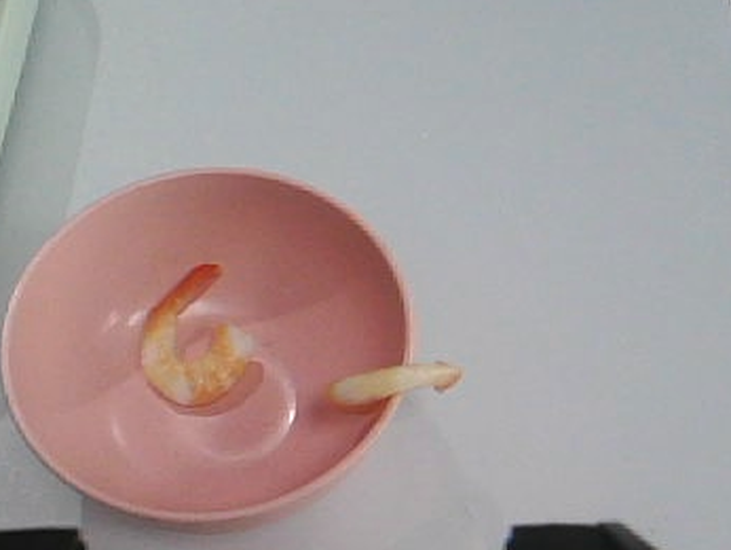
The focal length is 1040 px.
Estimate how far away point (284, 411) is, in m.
0.382
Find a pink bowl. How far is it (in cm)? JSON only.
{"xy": [313, 286], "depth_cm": 38.9}
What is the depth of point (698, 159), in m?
0.444
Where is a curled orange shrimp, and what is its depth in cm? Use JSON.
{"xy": [186, 381], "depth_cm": 38.6}
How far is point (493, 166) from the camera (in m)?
0.447
